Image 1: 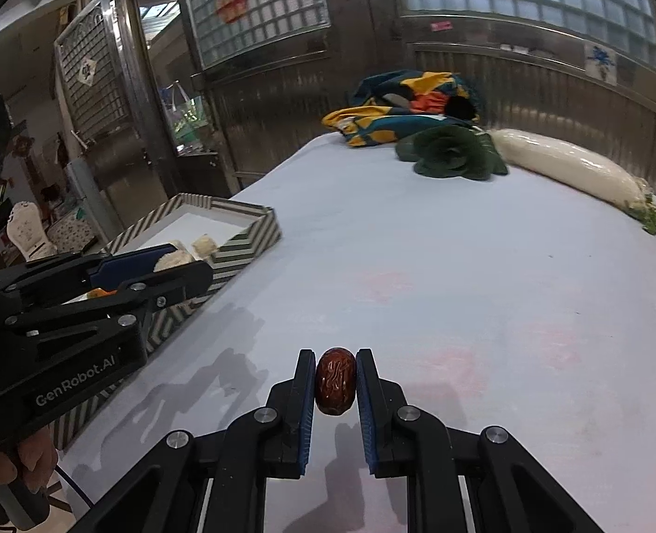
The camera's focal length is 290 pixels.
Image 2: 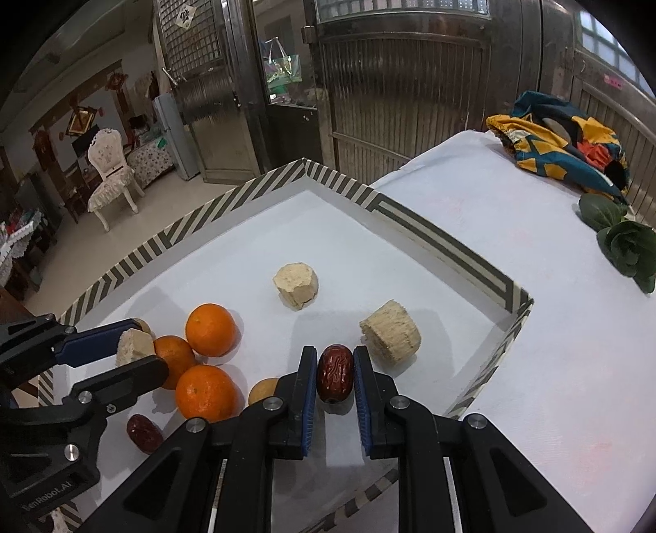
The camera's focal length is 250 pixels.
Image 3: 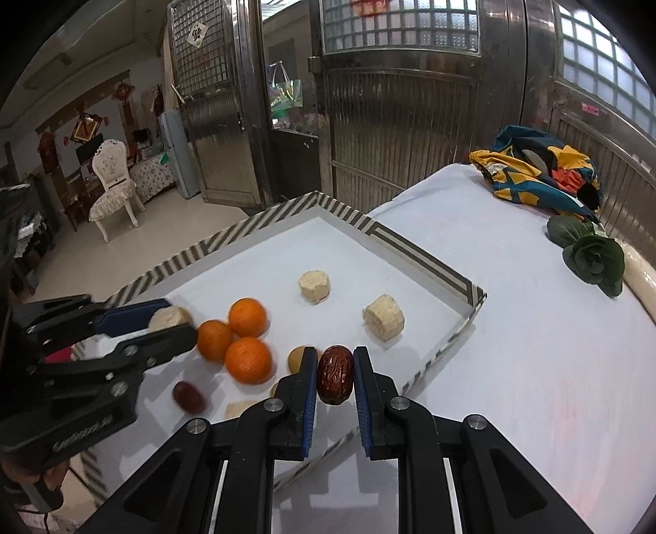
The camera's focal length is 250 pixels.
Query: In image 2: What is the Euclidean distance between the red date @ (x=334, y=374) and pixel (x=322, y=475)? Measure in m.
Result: 0.054 m
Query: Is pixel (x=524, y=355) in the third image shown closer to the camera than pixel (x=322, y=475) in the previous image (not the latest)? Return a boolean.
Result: false
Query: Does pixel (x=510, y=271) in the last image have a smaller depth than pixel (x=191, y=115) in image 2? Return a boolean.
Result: true
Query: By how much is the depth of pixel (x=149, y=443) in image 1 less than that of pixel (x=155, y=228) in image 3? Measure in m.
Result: 1.797 m
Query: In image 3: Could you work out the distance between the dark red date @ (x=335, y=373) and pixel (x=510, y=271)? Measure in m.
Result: 0.245 m
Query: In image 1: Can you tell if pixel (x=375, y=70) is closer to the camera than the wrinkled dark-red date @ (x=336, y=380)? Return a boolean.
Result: false
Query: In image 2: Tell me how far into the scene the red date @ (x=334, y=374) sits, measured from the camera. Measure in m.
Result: 0.109 m
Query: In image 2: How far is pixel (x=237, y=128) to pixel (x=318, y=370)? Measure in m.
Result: 1.882 m
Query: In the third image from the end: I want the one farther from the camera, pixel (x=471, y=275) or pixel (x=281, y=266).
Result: pixel (x=281, y=266)
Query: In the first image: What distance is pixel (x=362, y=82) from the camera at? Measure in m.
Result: 0.576 m
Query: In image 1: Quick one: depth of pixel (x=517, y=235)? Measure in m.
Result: 0.255 m
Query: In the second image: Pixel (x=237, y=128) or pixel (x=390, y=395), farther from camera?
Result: pixel (x=237, y=128)
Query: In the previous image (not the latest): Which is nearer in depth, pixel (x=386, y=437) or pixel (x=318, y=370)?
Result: pixel (x=386, y=437)
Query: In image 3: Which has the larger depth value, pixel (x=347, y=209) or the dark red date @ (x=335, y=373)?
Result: pixel (x=347, y=209)
